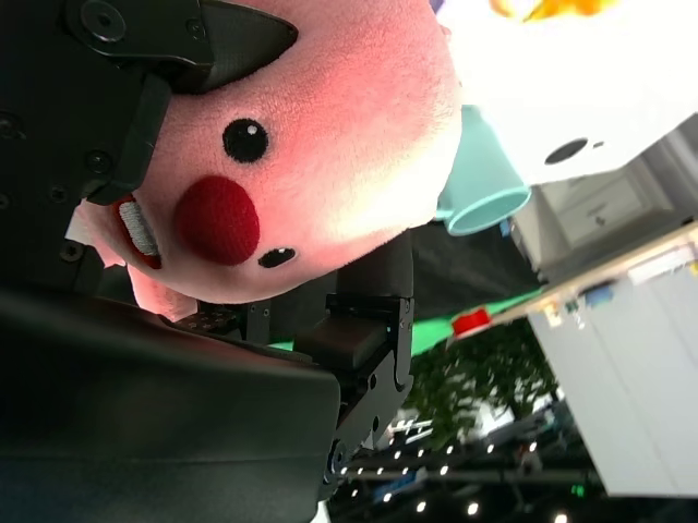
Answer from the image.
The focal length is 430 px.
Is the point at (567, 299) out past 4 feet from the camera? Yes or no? yes
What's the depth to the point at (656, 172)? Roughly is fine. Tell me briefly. 5 feet from the camera.
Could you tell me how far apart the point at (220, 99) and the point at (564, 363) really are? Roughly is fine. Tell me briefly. 8 feet or so.
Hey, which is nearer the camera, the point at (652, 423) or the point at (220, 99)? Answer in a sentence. The point at (220, 99) is nearer the lens.
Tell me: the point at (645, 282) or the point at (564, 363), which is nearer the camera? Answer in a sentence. The point at (645, 282) is in front.
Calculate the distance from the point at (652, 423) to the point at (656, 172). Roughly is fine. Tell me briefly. ~4 feet
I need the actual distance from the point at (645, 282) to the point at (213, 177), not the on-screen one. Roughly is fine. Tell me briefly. Estimated: 7 feet.
